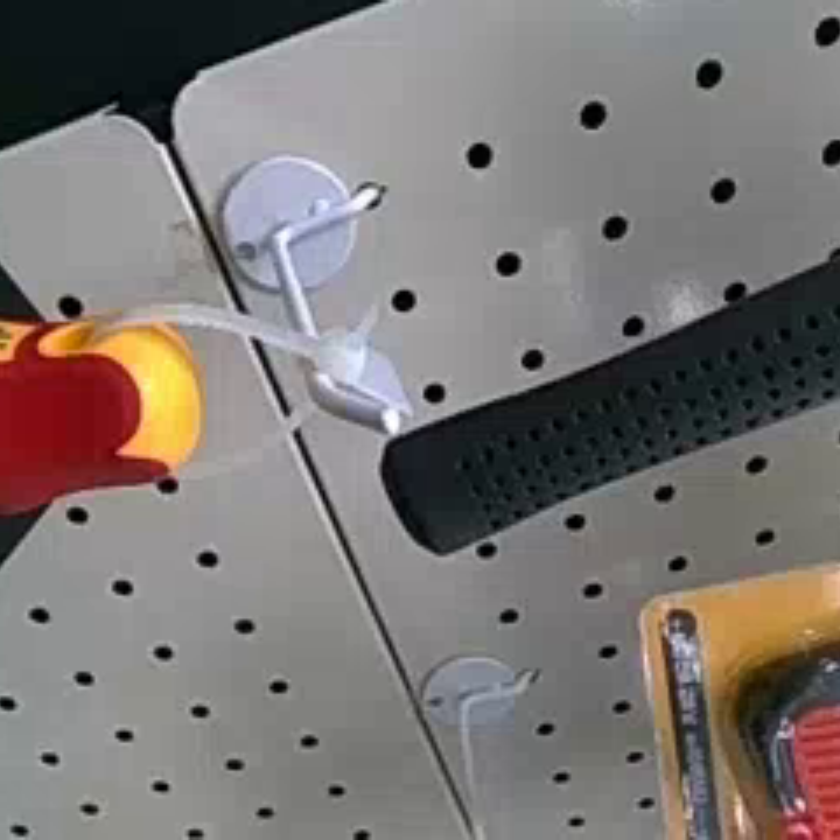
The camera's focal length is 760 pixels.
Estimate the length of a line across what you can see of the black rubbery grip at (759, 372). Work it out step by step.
Actual span ≈ 2.1 cm
Endpoints: (734, 306), (777, 417)
Apparent span = sqrt((777 - 734)^2 + (417 - 306)^2) = 119 px
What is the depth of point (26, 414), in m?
0.119
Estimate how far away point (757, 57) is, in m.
0.183
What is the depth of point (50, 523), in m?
0.226
